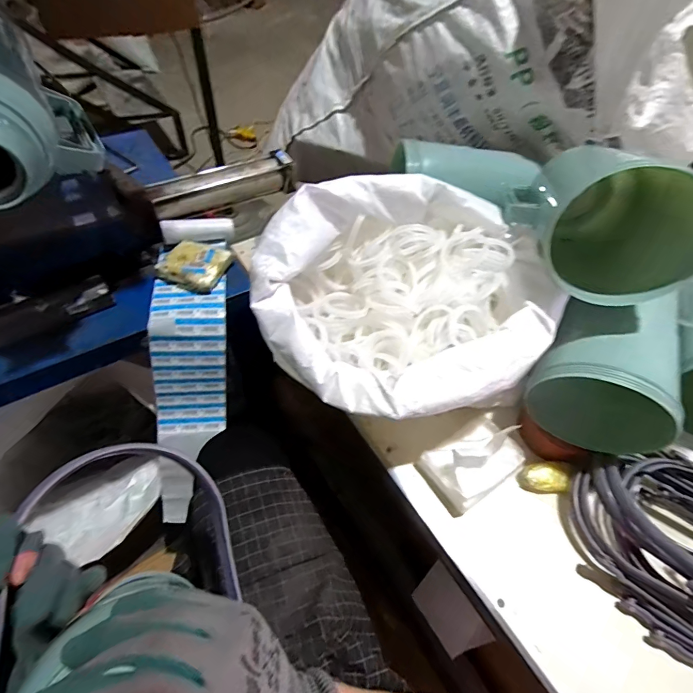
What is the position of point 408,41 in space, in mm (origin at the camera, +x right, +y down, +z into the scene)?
(123, -605, 791)

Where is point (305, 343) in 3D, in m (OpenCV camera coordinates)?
(-0.047, -0.003, 0.466)

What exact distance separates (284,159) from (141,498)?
2.464ft

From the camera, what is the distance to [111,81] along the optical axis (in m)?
2.028

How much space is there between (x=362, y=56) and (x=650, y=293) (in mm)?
807

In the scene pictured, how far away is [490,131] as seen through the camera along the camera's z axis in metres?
0.839

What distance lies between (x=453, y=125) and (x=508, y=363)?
620 mm

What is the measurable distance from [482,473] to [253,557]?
11.94 inches

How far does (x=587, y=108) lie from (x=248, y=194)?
0.628 metres

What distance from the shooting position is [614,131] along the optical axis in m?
0.694

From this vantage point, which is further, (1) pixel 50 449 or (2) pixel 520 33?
(1) pixel 50 449

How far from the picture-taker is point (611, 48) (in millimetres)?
622

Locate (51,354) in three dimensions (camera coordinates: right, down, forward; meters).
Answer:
(-0.416, 0.011, 0.562)

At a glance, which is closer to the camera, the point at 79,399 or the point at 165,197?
the point at 165,197

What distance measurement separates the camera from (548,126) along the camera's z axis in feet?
2.507

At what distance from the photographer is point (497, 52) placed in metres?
0.725

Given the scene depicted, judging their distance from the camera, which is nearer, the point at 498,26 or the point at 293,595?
the point at 293,595

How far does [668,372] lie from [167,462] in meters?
0.763

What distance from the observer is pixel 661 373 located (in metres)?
0.482

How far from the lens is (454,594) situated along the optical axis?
697 millimetres

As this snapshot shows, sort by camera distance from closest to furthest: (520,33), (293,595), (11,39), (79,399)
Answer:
1. (293,595)
2. (11,39)
3. (520,33)
4. (79,399)

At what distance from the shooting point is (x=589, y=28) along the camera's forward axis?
0.636 m

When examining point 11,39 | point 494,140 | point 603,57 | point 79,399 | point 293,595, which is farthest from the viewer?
point 79,399
